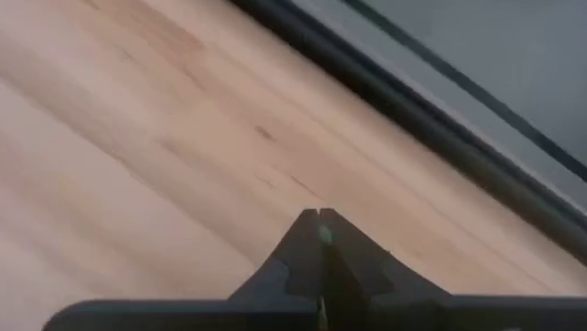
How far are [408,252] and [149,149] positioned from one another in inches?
6.61

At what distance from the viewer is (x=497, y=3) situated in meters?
1.70

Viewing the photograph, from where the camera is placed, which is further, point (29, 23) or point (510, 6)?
point (510, 6)

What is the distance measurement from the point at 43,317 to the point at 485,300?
193mm

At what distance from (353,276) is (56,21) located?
239mm

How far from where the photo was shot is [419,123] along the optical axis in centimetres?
24.8

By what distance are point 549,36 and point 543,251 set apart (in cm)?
192.6

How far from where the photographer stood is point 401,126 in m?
0.25

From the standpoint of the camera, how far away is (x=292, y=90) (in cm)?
24.2

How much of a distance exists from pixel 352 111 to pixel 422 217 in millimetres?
84

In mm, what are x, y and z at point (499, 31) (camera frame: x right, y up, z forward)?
(939, 609, 1628)

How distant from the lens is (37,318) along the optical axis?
0.534 ft

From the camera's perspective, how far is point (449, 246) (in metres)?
0.23

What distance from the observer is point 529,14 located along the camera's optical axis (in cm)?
173.5

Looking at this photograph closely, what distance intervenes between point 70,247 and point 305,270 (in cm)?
15.7

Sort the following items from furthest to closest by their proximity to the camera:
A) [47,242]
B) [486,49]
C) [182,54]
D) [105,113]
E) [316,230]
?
[486,49], [182,54], [105,113], [47,242], [316,230]

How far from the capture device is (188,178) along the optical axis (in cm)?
20.3

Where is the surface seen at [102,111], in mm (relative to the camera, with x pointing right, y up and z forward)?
(-109, 31, 202)

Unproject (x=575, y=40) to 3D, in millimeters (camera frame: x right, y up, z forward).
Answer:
(1381, 612, 1756)

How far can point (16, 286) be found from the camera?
0.17m

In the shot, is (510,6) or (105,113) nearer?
(105,113)

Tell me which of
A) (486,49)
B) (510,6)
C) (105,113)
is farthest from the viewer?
(510,6)
